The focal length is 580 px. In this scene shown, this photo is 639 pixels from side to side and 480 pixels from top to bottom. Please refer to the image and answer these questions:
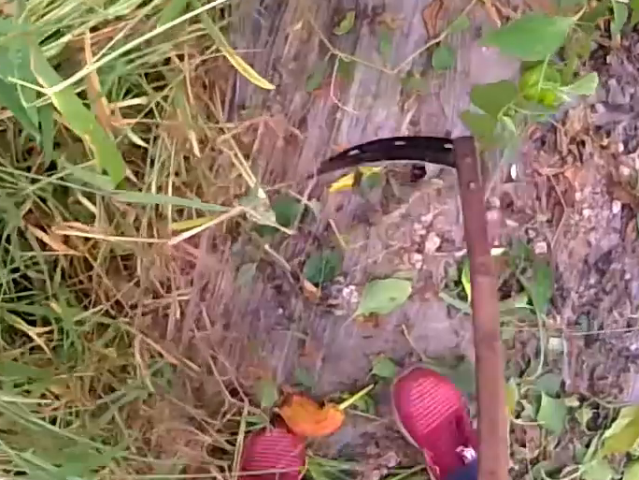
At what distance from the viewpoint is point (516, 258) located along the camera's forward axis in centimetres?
79.7

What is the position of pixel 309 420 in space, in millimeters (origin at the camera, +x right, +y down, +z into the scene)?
(-12, 258, 796)

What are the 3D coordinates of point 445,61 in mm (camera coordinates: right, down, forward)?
(173, -240, 745)

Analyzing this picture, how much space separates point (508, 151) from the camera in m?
0.786

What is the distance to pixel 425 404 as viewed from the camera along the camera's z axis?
2.365 ft

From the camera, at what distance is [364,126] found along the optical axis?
2.509 ft

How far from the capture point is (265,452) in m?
0.805

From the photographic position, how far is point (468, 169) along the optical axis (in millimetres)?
555

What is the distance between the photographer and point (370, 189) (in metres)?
0.771

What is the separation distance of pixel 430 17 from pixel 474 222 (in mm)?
363

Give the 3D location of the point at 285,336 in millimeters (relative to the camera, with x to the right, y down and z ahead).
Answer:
(-46, 136, 799)

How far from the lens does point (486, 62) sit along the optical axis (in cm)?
75.8

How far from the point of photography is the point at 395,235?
0.785 metres

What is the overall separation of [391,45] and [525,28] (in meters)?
0.397
